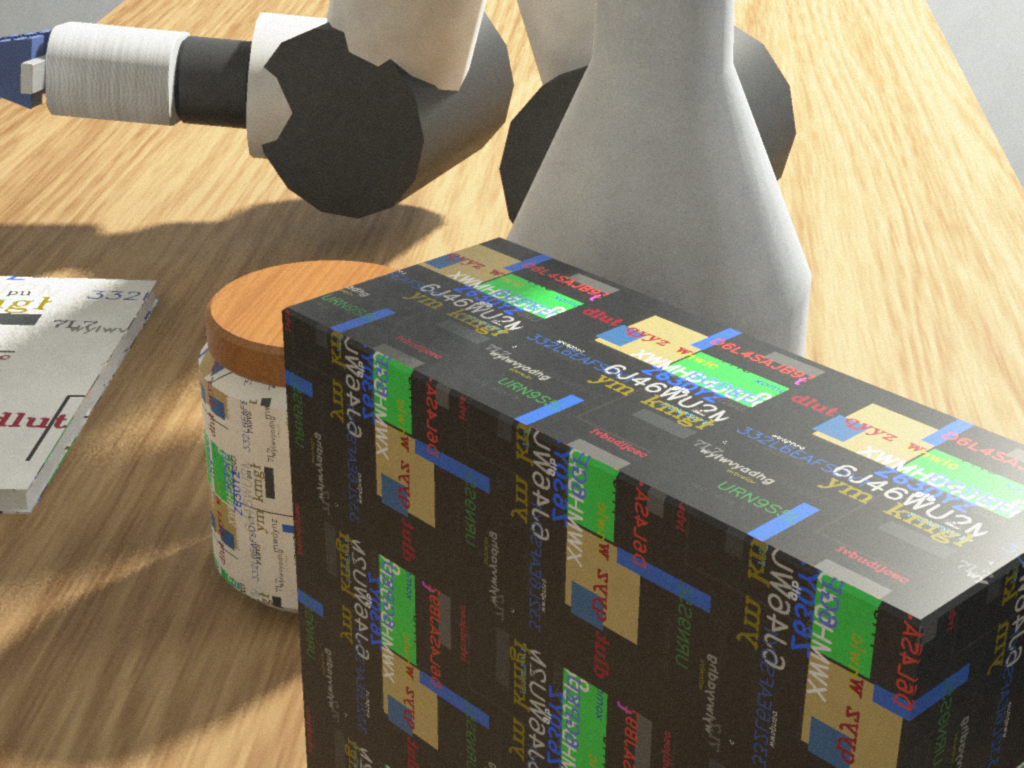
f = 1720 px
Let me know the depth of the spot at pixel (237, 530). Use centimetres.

60.1

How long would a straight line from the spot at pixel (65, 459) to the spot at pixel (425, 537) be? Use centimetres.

43.0

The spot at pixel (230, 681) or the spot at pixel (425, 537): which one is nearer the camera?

spot at pixel (425, 537)

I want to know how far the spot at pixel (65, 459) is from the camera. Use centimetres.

71.3

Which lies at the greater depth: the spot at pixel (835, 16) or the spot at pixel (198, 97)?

spot at pixel (835, 16)

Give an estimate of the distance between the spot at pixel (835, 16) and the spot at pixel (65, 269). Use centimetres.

74.4

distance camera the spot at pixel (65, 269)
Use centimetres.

89.9

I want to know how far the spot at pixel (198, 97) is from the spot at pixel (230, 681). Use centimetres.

41.7

